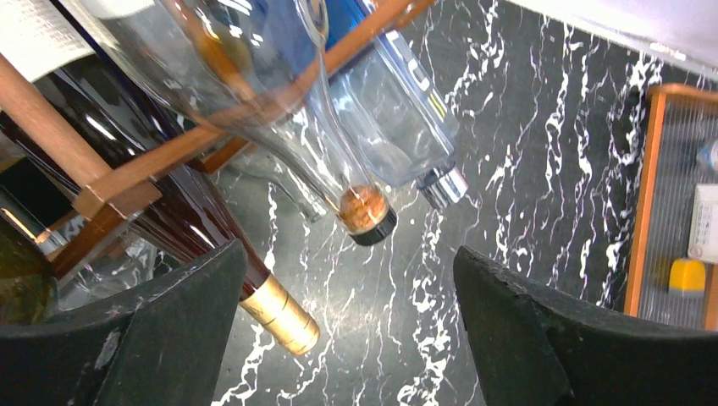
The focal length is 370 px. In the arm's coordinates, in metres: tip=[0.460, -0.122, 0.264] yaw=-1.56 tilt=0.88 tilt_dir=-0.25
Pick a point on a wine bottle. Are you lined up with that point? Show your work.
Wine bottle: pixel (199, 224)
Spot straight below the gripper: (278, 214)
Error right in the picture ≈ -0.064 m
Error up in the picture ≈ 0.004 m
Picture right, in the arm's axes = (cos(yaw), sin(yaw)) = (cos(-1.56), sin(-1.56)) = (0.011, -1.000)
Picture up, in the arm's axes = (-sin(yaw), cos(yaw)) = (1.000, 0.011)
Move = error right × picture right + error up × picture up = -0.064 × (0.011, -1.000) + 0.004 × (1.000, 0.011) = (0.003, 0.064) m
New position = tip + move = (0.460, -0.122) + (0.003, 0.064) = (0.463, -0.058) m
Distance to move = √(0.003² + 0.064²) = 0.064 m
Lined up (within 0.02 m)? 0.064 ≥ 0.02, so no
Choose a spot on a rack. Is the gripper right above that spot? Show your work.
Rack: pixel (110, 190)
Spot straight below the gripper: (278, 214)
Error right in the picture ≈ -0.088 m
Error up in the picture ≈ 0.024 m
Picture right, in the arm's axes = (cos(yaw), sin(yaw)) = (cos(-1.56), sin(-1.56)) = (0.011, -1.000)
Picture up, in the arm's axes = (-sin(yaw), cos(yaw)) = (1.000, 0.011)
Move = error right × picture right + error up × picture up = -0.088 × (0.011, -1.000) + 0.024 × (1.000, 0.011) = (0.023, 0.088) m
New position = tip + move = (0.460, -0.122) + (0.023, 0.088) = (0.483, -0.034) m
Distance to move = √(0.023² + 0.088²) = 0.091 m
Lined up (within 0.02 m)? 0.091 ≥ 0.02, so no
